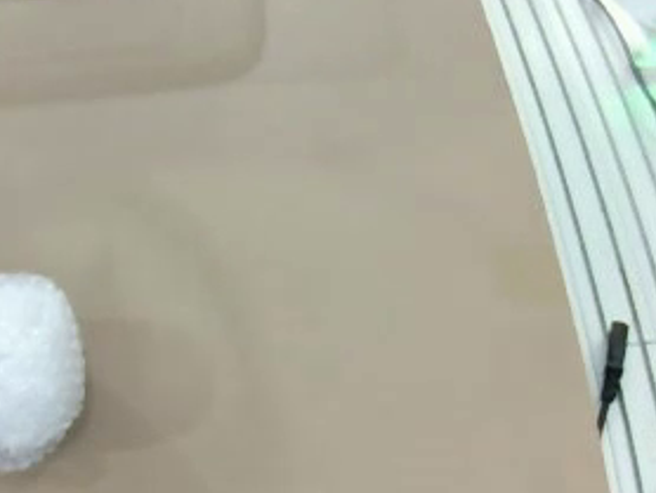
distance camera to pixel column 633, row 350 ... 0.659 m.
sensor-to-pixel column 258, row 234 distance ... 0.545 m.
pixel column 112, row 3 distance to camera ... 0.668 m.
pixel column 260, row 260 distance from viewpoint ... 0.533 m.
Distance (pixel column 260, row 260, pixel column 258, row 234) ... 0.020 m.
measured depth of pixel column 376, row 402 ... 0.483 m.
